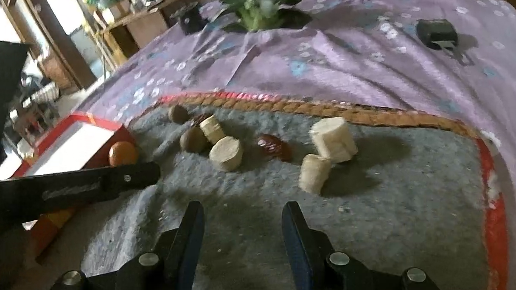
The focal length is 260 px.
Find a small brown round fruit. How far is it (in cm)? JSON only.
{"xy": [192, 141], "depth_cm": 23.7}
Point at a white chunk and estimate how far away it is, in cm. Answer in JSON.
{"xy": [332, 135], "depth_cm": 16.9}
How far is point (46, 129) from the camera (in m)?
2.861
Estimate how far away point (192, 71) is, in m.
0.390
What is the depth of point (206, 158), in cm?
23.9
